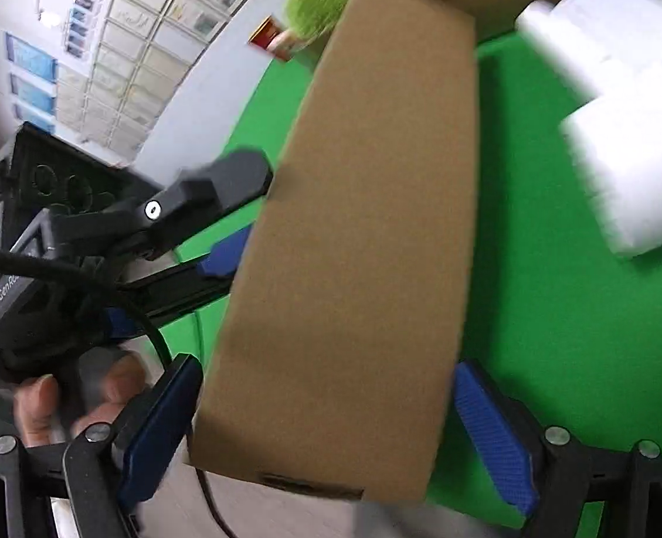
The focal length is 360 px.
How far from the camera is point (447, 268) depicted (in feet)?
0.410

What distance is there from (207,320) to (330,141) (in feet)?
1.021

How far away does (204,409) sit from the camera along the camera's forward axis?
9.8 cm

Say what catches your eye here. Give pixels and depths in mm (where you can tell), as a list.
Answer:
- white hair dryer (640, 128)
- long box (370, 228): 122 mm

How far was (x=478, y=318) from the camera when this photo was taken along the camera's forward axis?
15.2 cm

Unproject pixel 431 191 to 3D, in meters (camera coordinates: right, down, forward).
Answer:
(0.038, -0.029, 0.131)

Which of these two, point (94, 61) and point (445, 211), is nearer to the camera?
point (445, 211)

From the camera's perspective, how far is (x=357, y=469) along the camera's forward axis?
0.340 feet

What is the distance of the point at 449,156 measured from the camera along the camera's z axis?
0.448ft

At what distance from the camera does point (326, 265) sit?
4.56 inches

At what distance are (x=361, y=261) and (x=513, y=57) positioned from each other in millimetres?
180

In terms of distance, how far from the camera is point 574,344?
11.4 centimetres

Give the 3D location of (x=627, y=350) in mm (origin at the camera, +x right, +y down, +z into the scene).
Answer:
(108, 31, 96)

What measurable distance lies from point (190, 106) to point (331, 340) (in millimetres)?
2367

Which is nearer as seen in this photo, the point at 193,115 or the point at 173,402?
the point at 173,402

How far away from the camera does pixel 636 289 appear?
100 mm

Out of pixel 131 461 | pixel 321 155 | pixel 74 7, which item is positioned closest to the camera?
pixel 131 461

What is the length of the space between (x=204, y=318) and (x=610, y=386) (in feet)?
1.257
